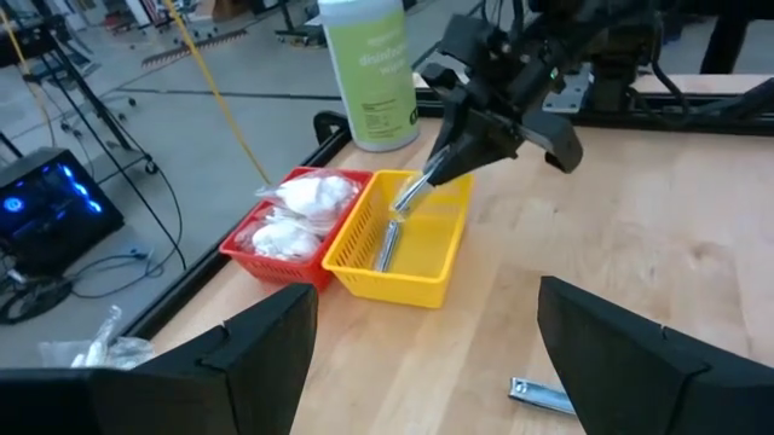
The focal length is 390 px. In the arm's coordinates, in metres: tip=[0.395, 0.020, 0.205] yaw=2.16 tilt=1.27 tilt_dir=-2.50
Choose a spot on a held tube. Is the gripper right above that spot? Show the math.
Held tube: pixel (413, 195)
Spot straight below the gripper: below the image
Gap right in the image ≈ -0.008 m
Gap up in the image ≈ 0.229 m
Image right, in the arm's axes = (cos(yaw), sin(yaw)) = (cos(2.16), sin(2.16)) = (-0.556, 0.831)
Image up, in the arm's axes = (-sin(yaw), cos(yaw)) = (-0.831, -0.556)
Move = gap right × image right + gap up × image up = -0.008 × (-0.556, 0.831) + 0.229 × (-0.831, -0.556) = (-0.186, -0.134) m
New position = tip + move = (0.395, 0.020) + (-0.186, -0.134) = (0.209, -0.114) m
Distance to move = √((-0.186)² + (-0.134)²) = 0.229 m
Lined up (within 0.02 m)? 0.229 ≥ 0.02, so no
